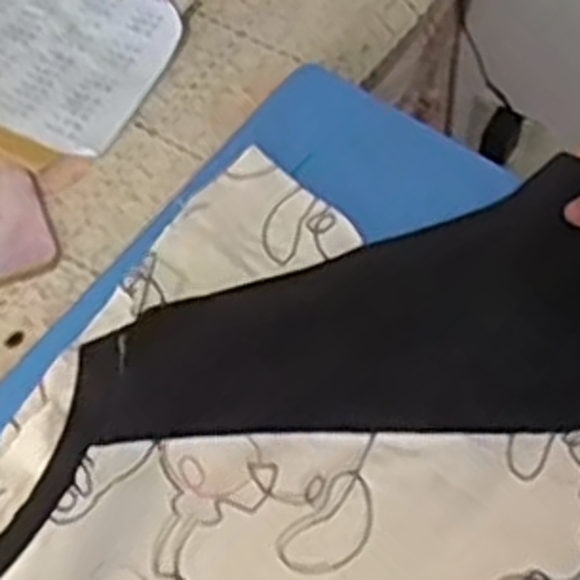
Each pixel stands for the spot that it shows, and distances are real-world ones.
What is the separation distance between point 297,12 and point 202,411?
33.4 centimetres

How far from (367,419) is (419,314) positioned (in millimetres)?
74

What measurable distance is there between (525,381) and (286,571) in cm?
16.3

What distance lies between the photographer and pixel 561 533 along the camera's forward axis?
581mm

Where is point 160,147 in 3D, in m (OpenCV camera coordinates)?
(-0.087, -0.095, 0.741)

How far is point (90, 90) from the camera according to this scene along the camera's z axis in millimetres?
751

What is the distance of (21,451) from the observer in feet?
1.981

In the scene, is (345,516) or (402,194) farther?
(402,194)

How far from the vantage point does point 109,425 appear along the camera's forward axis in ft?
1.977

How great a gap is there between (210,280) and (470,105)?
594mm

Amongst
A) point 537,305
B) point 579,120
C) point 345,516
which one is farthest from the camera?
point 579,120

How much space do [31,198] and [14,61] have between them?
0.118 metres

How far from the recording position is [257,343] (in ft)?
2.069

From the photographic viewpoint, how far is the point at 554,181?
0.657 metres

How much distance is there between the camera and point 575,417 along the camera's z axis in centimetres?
60.6

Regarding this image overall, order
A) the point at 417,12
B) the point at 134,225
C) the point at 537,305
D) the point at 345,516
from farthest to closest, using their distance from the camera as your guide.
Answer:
the point at 417,12 > the point at 134,225 > the point at 537,305 > the point at 345,516

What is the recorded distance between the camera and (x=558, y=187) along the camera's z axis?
0.654m

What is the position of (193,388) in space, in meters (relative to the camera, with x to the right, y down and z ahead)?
(-0.053, 0.053, 0.616)

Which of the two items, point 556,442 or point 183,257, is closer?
point 556,442

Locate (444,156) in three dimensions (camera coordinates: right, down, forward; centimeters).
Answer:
(9.8, -8.5, 71.5)

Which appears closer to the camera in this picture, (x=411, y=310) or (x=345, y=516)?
(x=345, y=516)

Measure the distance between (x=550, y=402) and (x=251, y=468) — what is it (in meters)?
0.162

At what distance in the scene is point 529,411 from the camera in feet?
1.997
